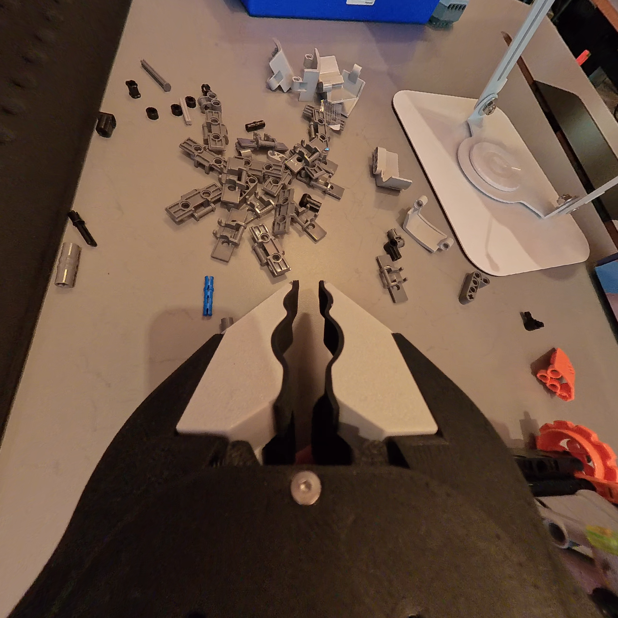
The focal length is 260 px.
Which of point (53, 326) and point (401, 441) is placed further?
point (53, 326)

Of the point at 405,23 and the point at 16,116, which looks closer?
the point at 16,116

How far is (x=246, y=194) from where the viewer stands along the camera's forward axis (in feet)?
0.585

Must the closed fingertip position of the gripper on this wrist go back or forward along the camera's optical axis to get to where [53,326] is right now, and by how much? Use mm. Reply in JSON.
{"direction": "back", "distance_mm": 23}

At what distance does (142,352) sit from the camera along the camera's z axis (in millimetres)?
135

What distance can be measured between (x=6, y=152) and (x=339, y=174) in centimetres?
20.2

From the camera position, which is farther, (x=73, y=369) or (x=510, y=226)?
(x=510, y=226)

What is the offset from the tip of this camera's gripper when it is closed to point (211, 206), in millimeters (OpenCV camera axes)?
(-64, -53, 18)

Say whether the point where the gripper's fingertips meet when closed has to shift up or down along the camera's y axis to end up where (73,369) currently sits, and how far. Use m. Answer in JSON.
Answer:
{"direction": "down", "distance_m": 0.044}

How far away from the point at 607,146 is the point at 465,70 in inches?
9.37

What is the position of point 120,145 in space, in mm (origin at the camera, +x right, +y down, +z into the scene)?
(-126, -109, 174)

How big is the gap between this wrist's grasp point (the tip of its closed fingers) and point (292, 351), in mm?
42

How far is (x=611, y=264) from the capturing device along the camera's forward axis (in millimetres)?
242

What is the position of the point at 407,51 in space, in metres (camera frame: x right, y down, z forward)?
(0.122, -0.319, 0.321)

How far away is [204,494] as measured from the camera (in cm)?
4.8

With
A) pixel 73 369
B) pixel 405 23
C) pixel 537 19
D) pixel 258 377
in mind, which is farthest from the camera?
pixel 405 23

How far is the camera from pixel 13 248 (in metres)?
0.123

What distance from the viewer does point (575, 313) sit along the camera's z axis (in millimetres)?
232

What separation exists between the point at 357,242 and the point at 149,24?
0.850 feet

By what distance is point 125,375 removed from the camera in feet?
0.426

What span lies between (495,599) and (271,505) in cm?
3.6

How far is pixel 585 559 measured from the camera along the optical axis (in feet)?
0.254

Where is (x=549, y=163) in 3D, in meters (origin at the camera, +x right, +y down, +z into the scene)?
(0.291, -0.176, 0.313)

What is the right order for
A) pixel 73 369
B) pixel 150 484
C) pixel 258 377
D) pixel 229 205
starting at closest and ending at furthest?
pixel 150 484 < pixel 258 377 < pixel 73 369 < pixel 229 205

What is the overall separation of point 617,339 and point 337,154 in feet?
0.987

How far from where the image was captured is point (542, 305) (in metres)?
0.225

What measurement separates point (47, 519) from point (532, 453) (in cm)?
23.6
